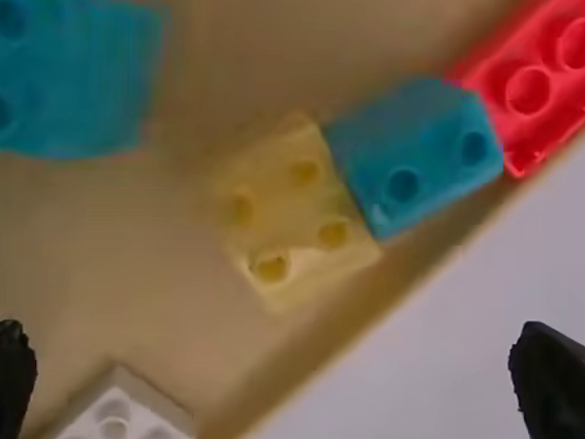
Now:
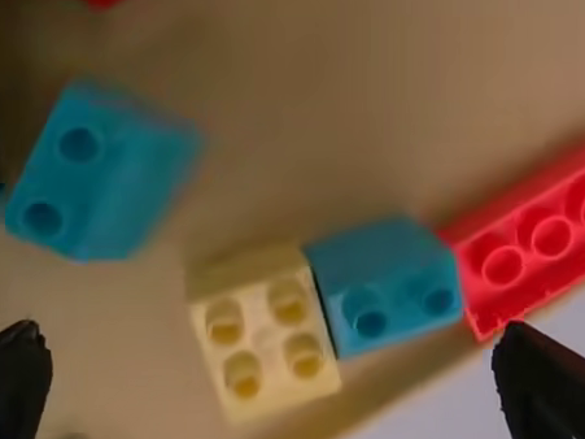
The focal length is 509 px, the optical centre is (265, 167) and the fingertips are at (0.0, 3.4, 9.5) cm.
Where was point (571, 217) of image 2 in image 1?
out of view
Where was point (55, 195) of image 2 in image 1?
out of view
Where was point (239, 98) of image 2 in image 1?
out of view
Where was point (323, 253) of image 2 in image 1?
[342, 129]
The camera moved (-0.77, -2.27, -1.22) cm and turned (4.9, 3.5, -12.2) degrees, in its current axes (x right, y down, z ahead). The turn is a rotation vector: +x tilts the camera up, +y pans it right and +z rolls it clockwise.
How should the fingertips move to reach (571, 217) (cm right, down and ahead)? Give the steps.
Same point in image 1: out of view, so can't triangulate
Depth ≈ 14.2 cm
Right of the camera = (x - centre x) × depth / focal length = (571 - 265) × 14.2 / 509 = 8.5 cm
Down from the camera = (y - centre y) × depth / focal length = (217 - 167) × 14.2 / 509 = 1.4 cm
Offset = (right, down, depth) - fingertips = (8.5, 1.4, 14.2) - (0.0, 3.4, 9.5) = (8.5, -2.0, 4.7) cm
Would the fingertips close on that exact spot? no
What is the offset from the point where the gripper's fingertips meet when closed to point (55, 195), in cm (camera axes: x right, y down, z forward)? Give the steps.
Same point in image 1: out of view, so can't triangulate
Depth ≈ 9.9 cm
Right of the camera = (x - centre x) × depth / focal length = (55 - 265) × 9.9 / 509 = -4.1 cm
Down from the camera = (y - centre y) × depth / focal length = (195 - 167) × 9.9 / 509 = 0.5 cm
Offset = (right, down, depth) - fingertips = (-4.1, 0.5, 9.9) - (0.0, 3.4, 9.5) = (-4.1, -2.9, 0.4) cm
Would the fingertips close on that exact spot? no
